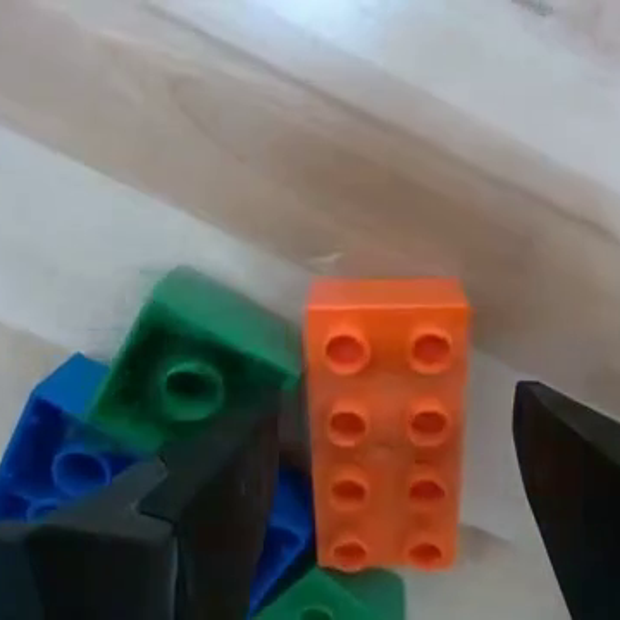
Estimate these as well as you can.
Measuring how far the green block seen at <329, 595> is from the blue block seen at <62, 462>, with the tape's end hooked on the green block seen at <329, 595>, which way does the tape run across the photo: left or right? Left.
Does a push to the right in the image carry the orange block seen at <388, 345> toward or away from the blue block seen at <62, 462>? Away from.
